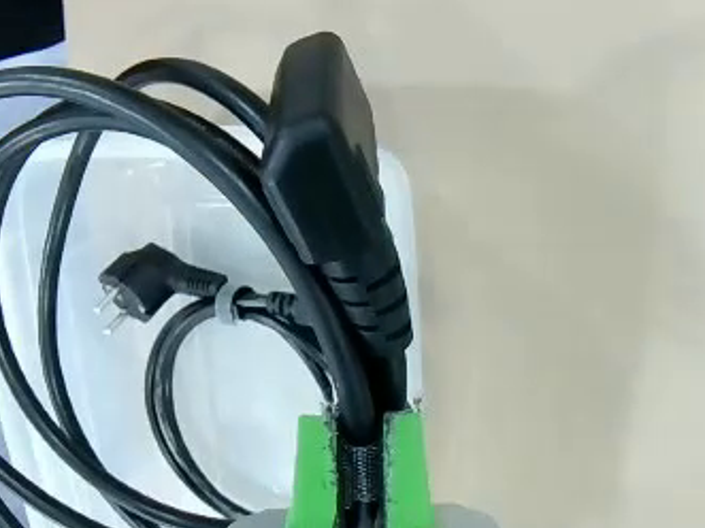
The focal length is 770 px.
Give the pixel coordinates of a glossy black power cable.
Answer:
[335, 216]

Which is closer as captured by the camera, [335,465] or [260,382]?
[335,465]

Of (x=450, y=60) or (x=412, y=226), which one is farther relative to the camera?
(x=412, y=226)

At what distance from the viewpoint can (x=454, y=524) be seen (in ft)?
0.40

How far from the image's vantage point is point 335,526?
0.394ft

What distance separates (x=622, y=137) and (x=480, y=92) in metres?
0.07

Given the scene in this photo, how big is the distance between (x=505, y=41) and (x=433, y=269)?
115 mm

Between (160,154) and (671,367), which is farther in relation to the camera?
(160,154)

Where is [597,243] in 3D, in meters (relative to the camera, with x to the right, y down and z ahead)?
(0.109, -0.010, 0.334)

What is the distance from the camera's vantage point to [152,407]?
45.5 centimetres

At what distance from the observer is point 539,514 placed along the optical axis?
386 mm

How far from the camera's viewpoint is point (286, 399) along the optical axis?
42.3 cm

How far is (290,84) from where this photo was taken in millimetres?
126

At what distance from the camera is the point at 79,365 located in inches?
16.55

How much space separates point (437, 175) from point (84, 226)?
194mm

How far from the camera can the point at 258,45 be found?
1.246 feet

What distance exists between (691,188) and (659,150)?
0.84 inches

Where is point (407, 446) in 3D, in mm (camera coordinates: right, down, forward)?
(10, 32, 135)
